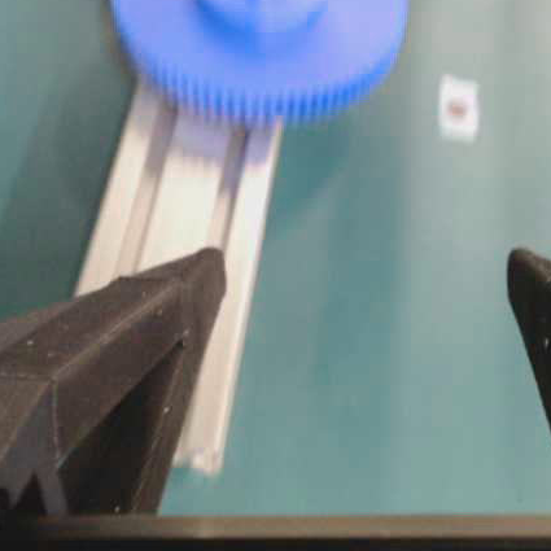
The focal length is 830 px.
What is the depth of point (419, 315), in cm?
35.2
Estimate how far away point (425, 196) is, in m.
0.39
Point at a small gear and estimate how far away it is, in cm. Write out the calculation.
Location: (248, 42)
Endpoints: (118, 27), (405, 27)
Apparent size = 405 − 118 = 287 px
Actual size ≈ 12.0 cm
Depth = focal length × actual size ÷ apparent size = 830 × 12.0 ÷ 287 = 34.7 cm
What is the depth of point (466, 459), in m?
0.32
